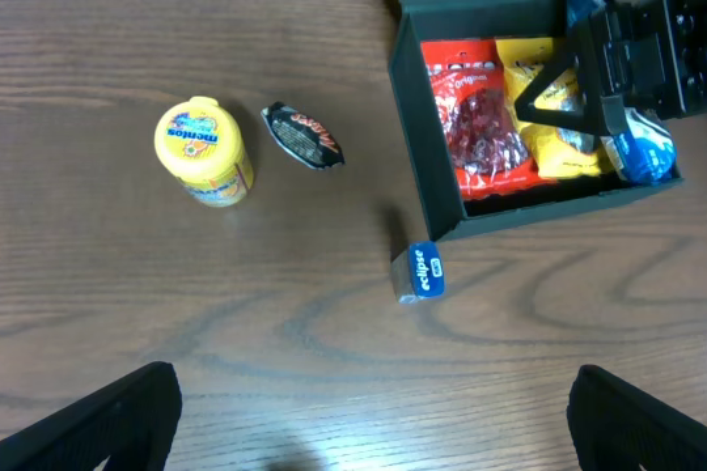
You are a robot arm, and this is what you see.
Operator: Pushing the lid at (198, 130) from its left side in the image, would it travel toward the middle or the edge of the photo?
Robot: the middle
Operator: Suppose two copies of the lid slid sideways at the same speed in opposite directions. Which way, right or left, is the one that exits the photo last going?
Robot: right
